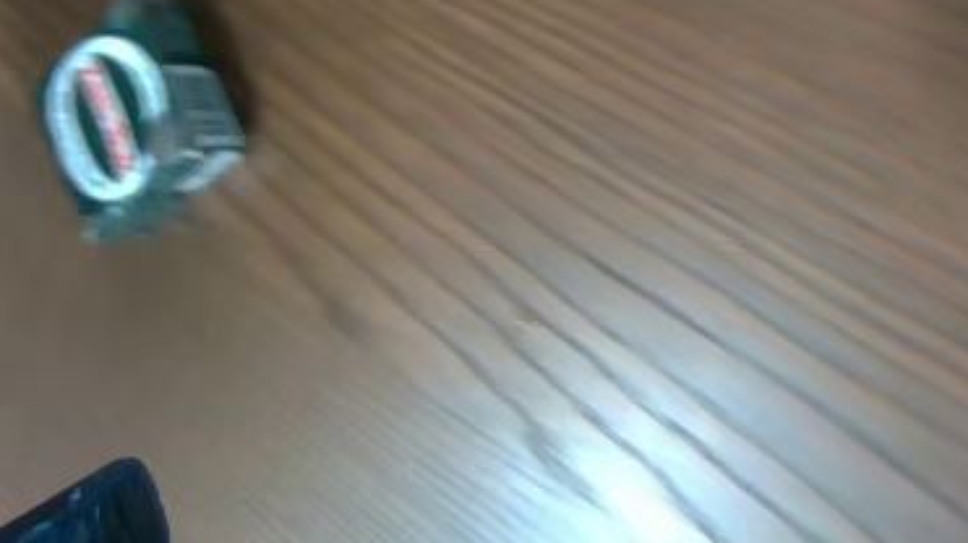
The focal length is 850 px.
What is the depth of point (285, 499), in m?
0.293
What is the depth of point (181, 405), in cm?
31.3
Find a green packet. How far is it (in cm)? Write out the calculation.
Location: (136, 105)
Endpoints: (97, 32), (178, 210)
Span in pixels = √((178 - 97)² + (210 - 32)²) = 196 px
True span ≈ 6.6 cm
Distance from the camera = focal length · true span / span in pixels = 850 · 6.6 / 196 = 28.6 cm
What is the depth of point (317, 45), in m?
0.277
